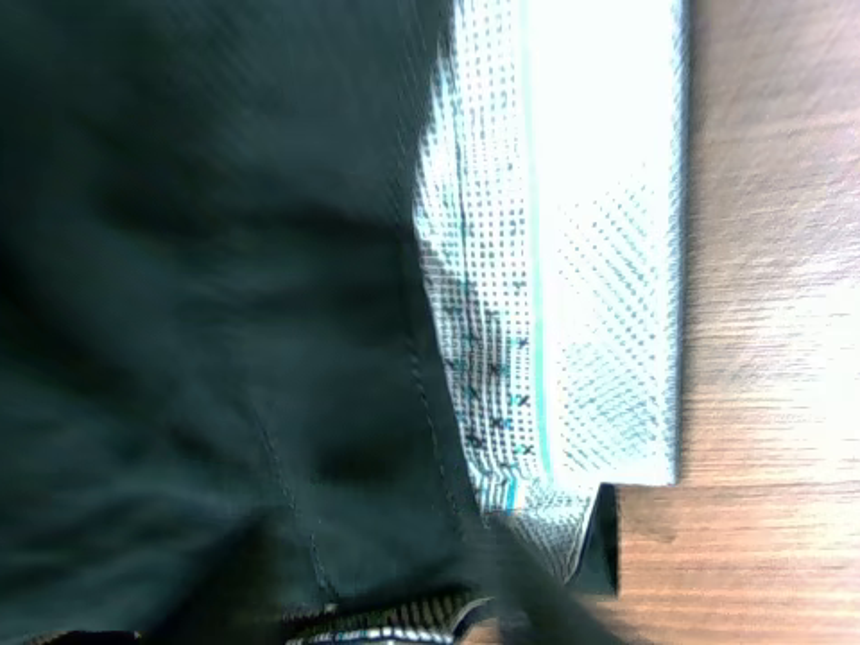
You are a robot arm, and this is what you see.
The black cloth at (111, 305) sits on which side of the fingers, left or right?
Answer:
left
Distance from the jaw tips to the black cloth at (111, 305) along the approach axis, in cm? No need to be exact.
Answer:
6 cm
